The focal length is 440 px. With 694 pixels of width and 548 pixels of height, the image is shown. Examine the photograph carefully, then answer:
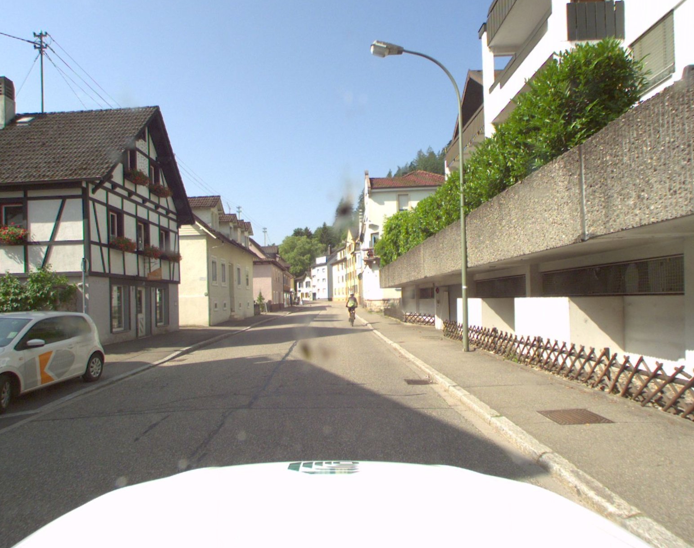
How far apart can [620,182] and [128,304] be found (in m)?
15.6

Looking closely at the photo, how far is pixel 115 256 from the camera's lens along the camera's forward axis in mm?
15024

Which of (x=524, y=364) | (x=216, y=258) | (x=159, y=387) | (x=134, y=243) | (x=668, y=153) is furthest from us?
(x=216, y=258)

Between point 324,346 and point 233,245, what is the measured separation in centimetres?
1596

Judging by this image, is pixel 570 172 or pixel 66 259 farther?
pixel 66 259

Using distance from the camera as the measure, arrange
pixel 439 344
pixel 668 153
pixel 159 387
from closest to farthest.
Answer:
pixel 668 153
pixel 159 387
pixel 439 344

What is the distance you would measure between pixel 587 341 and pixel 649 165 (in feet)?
13.1

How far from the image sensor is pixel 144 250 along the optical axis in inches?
656

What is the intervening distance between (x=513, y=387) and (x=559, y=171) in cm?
326

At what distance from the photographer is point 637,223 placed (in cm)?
517

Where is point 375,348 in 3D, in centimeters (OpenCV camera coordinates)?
(81, 221, 1303)

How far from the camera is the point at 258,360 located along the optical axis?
34.8ft

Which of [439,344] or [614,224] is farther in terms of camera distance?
[439,344]

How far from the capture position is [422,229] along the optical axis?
16.4 m

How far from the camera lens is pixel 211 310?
975 inches

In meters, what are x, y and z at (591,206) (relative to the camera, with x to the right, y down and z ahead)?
(3.17, -0.86, 6.03)

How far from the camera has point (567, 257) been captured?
993cm

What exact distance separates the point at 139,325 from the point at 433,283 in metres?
13.3

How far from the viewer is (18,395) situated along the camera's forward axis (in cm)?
656

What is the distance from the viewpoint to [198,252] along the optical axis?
2479 centimetres

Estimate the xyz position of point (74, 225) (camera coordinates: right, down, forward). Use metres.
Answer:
(-8.65, -1.51, 13.31)

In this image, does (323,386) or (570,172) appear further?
(323,386)

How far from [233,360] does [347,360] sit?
2936mm
